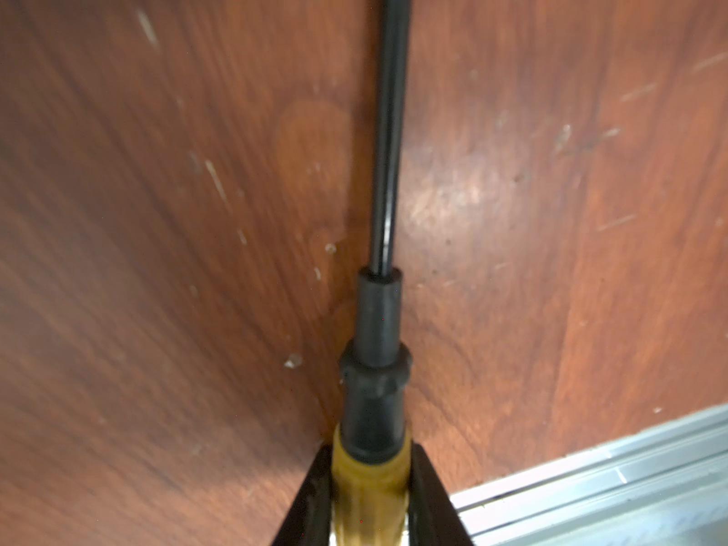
less depth (the surface at (163, 367) vs the surface at (458, 493)):
the surface at (163, 367)
distance from camera to the surface at (529, 364):
0.090 m
the surface at (589, 472) distance from lens:
0.130 m
the surface at (228, 452) observed depth:
0.088 m
spatial distance the surface at (48, 62) to the surface at (458, 493):
0.160 m
the surface at (48, 62) z distance from camera:
0.043 m
measured depth of the surface at (337, 447):
0.078 m
